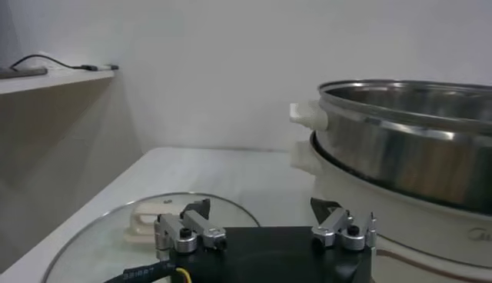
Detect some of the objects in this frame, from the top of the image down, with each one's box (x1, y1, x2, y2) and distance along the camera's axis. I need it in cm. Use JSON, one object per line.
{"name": "stainless steel steamer pot", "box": [311, 80, 492, 215], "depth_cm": 20.0}
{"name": "white electric cooker", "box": [291, 102, 492, 282], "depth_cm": 21.9}

